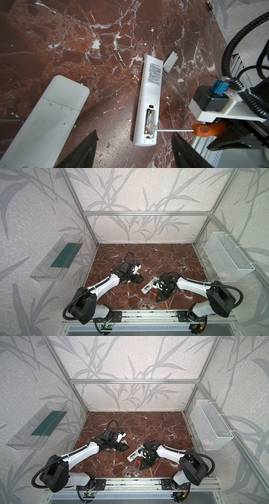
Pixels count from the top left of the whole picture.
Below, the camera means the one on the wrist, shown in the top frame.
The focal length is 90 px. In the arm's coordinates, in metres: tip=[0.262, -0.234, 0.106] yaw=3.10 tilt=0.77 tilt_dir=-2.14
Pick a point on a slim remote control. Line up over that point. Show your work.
Slim remote control: at (150, 90)
Spot straight below the gripper: (110, 121)
Gap right in the picture ≈ 0.078 m
Gap up in the picture ≈ 0.057 m
Picture right, in the arm's axes = (cos(yaw), sin(yaw)) = (cos(3.10), sin(3.10)) = (-0.999, 0.042)
Picture up, in the arm's axes = (-sin(yaw), cos(yaw)) = (-0.042, -0.999)
Move = gap right * picture right + gap up * picture up = 0.078 * (-0.999, 0.042) + 0.057 * (-0.042, -0.999) = (-0.080, -0.054) m
New position = tip + move = (0.262, -0.234) + (-0.080, -0.054) = (0.182, -0.288) m
Distance to move = sqrt((-0.080)^2 + (-0.054)^2) = 0.097 m
Lined up before the move (within 0.02 m)? 0.097 >= 0.02, so no
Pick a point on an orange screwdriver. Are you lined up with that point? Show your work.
Orange screwdriver: at (206, 129)
Spot straight below the gripper: (110, 121)
Gap right in the picture ≈ 0.175 m
Gap up in the picture ≈ -0.019 m
Picture right, in the arm's axes = (cos(yaw), sin(yaw)) = (cos(3.10), sin(3.10)) = (-0.999, 0.042)
Picture up, in the arm's axes = (-sin(yaw), cos(yaw)) = (-0.042, -0.999)
Move = gap right * picture right + gap up * picture up = 0.175 * (-0.999, 0.042) + (-0.019) * (-0.042, -0.999) = (-0.174, 0.026) m
New position = tip + move = (0.262, -0.234) + (-0.174, 0.026) = (0.088, -0.208) m
Distance to move = sqrt((-0.174)^2 + 0.026^2) = 0.176 m
Lined up (within 0.02 m)? 0.176 >= 0.02, so no
